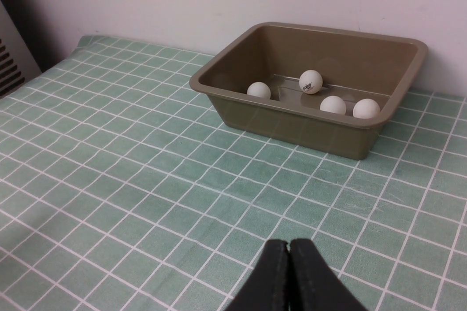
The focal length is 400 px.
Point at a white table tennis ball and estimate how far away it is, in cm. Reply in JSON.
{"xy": [311, 77], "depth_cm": 60.8}
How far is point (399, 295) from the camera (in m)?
0.37
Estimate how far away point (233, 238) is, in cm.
42.8
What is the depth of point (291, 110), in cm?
46.4
